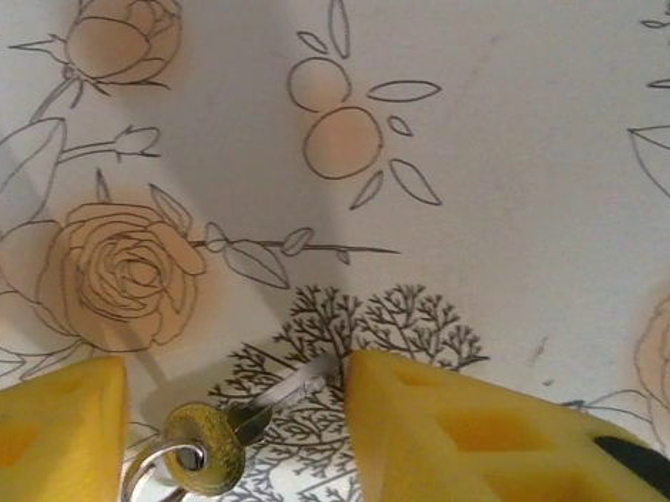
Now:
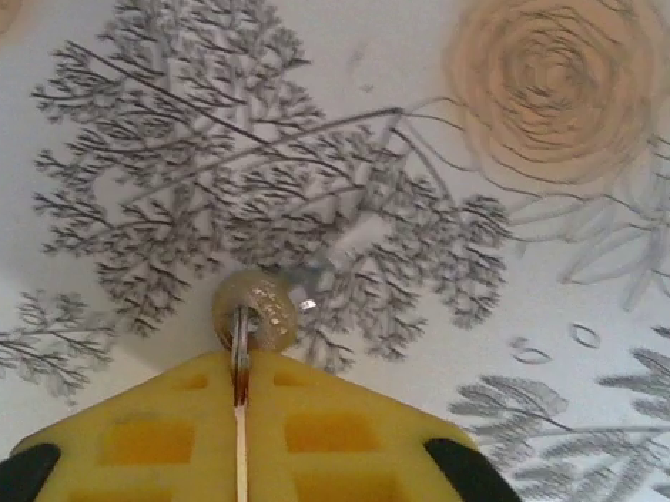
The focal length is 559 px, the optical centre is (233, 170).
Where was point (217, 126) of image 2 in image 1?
hidden
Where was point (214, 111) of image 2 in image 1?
hidden
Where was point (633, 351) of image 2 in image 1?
out of view
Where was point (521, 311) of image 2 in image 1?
out of view
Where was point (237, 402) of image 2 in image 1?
on the gripper
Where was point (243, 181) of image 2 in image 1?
hidden
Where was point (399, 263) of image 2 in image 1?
out of view
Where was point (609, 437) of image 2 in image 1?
out of view
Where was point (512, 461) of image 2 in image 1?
out of view
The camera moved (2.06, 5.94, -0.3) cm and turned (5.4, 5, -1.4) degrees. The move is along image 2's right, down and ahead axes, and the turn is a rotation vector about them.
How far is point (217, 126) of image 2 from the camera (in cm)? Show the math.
In image 1: hidden, so can't triangulate
Estimated depth ≈ 9.5 cm
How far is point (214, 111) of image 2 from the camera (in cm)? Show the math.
In image 1: hidden, so can't triangulate
Estimated depth ≈ 9.5 cm
